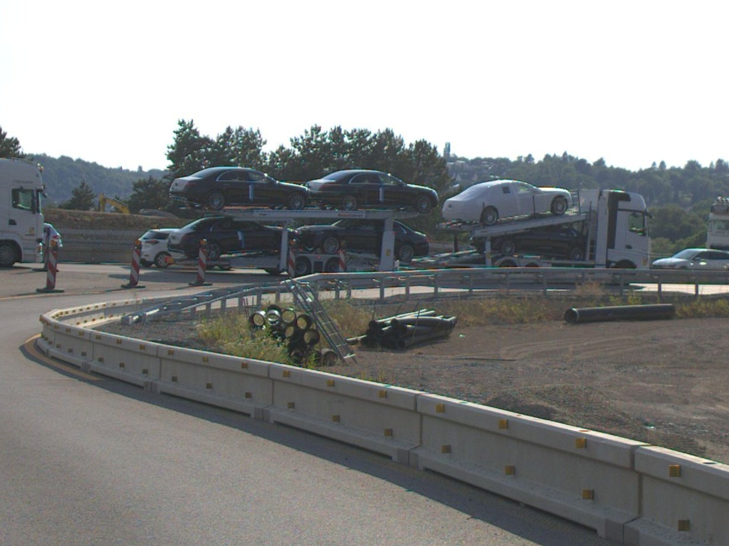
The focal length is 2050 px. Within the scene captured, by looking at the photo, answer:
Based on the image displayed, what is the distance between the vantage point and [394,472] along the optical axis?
13969 millimetres

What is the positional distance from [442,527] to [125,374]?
13.5 meters

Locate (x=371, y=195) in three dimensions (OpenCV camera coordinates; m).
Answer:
(0.23, -2.88, 75.83)

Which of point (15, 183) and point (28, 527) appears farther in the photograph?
point (15, 183)

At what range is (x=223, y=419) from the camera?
60.0ft

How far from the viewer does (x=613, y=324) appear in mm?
65307

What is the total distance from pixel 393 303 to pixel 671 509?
51181 mm

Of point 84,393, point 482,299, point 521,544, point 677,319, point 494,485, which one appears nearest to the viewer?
point 521,544

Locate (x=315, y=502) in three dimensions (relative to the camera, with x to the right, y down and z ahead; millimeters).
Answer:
(-296, 1374, 12366)

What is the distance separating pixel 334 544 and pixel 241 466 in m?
3.87

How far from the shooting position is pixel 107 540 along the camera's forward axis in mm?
10631

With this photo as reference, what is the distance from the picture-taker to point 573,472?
453 inches

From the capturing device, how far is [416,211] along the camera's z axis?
76.7 meters

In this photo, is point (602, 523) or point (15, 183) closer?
point (602, 523)

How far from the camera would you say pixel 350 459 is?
48.9ft

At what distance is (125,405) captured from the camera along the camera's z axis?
19.6 metres

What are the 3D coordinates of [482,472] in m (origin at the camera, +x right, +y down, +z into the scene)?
(0.74, 1.25, 12.90)

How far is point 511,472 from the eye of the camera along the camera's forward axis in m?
12.6

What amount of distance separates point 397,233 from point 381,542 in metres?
66.1

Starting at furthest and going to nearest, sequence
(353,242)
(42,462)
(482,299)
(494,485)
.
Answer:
(353,242) > (482,299) > (42,462) > (494,485)

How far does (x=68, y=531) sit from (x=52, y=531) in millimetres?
106

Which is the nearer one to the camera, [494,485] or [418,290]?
[494,485]

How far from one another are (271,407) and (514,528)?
7299 mm
